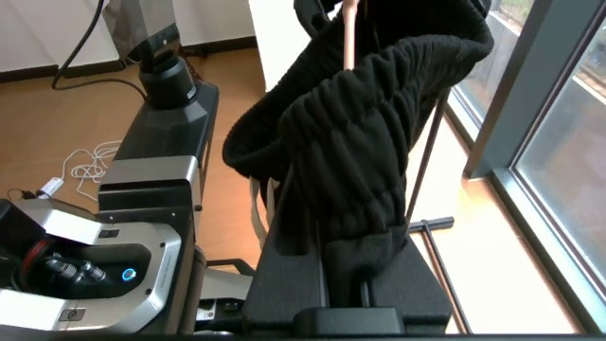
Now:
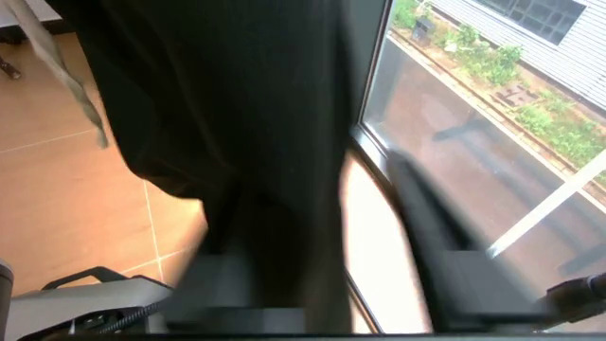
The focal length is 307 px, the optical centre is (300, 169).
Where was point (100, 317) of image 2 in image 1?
[236, 304]
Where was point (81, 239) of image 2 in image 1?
[225, 227]
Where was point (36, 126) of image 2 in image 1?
hidden
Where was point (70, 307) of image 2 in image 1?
[216, 288]
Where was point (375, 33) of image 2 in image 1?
[554, 72]
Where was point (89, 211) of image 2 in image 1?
[234, 205]
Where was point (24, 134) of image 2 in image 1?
hidden
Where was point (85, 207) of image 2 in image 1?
[231, 201]
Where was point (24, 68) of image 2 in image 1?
[205, 78]
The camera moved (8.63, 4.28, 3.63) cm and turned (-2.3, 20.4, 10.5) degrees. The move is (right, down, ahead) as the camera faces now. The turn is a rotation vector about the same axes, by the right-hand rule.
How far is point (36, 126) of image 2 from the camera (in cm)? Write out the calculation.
In image 1: hidden, so can't triangulate
Estimated depth ≈ 148.3 cm
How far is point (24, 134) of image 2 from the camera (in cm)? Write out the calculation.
In image 1: hidden, so can't triangulate
Estimated depth ≈ 144.6 cm
